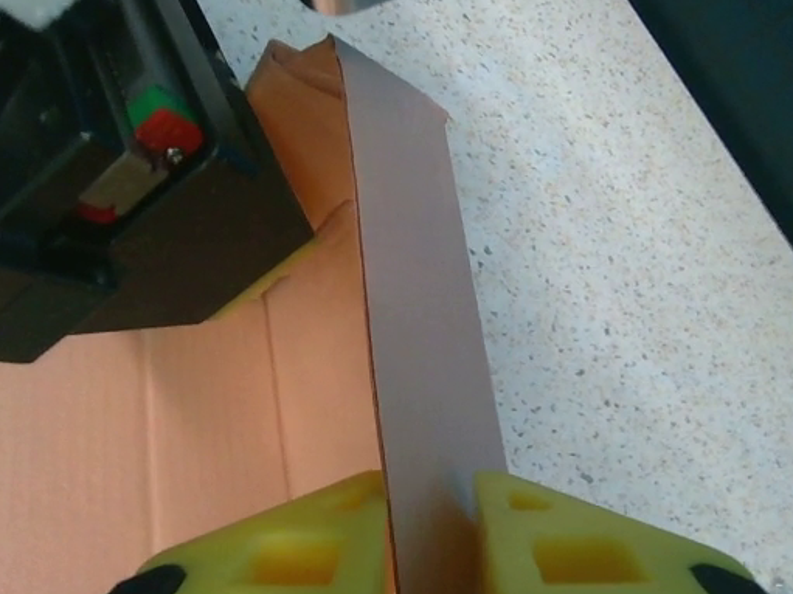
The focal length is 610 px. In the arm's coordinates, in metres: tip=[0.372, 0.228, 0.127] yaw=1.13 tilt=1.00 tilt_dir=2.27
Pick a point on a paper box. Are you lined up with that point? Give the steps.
Paper box: at (78, 462)
Going straight down, the gripper lands at: (433, 501)
Error right in the picture ~ -0.043 m
Error up in the picture ~ 0.014 m
Picture right, in the arm's axes = (cos(yaw), sin(yaw)) = (cos(1.13), sin(1.13)) = (0.427, 0.904)
Picture up, in the arm's axes = (-sin(yaw), cos(yaw)) = (-0.904, 0.427)
Move = error right * picture right + error up * picture up = -0.043 * (0.427, 0.904) + 0.014 * (-0.904, 0.427) = (-0.031, -0.033) m
Target = tip + move = (0.372, 0.228) + (-0.031, -0.033) = (0.341, 0.195) m
Length of the move = sqrt((-0.031)**2 + (-0.033)**2) = 0.045 m
Lined up (within 0.02 m)? 0.045 >= 0.02, so no
